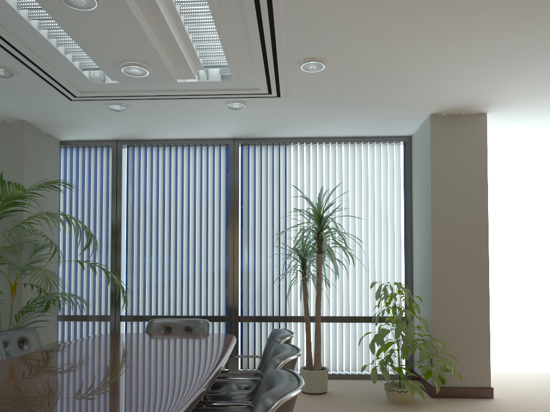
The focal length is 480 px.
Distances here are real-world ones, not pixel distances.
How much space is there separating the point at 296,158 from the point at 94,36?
342 centimetres

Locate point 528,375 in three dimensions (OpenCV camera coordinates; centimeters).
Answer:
(328, 218, 605)

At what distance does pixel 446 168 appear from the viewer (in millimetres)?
5276

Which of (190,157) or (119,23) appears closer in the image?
(119,23)

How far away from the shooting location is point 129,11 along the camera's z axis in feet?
9.74

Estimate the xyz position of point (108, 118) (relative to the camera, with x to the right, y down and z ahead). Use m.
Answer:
(-1.85, -0.96, 5.51)

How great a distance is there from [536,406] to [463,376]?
712 mm

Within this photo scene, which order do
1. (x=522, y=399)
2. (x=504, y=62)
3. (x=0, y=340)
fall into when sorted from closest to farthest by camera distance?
(x=0, y=340) < (x=504, y=62) < (x=522, y=399)

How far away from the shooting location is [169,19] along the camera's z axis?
3336mm

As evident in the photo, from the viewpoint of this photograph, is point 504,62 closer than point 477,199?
Yes

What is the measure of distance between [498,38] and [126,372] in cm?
345

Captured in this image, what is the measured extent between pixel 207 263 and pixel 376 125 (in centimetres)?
271

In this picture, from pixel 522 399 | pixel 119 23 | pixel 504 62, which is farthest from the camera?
pixel 522 399

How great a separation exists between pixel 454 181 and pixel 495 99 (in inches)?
35.0

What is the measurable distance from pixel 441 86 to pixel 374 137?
1.66 meters

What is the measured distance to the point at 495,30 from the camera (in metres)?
3.58

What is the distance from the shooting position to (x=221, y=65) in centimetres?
417

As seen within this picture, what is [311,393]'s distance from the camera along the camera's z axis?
16.6ft

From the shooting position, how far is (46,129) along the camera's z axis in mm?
5907

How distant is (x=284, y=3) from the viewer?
10.6ft

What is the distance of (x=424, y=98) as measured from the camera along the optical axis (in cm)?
490

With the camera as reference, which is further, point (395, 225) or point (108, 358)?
point (395, 225)

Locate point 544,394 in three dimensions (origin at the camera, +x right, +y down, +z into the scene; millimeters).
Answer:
(2939, 2048, 5097)
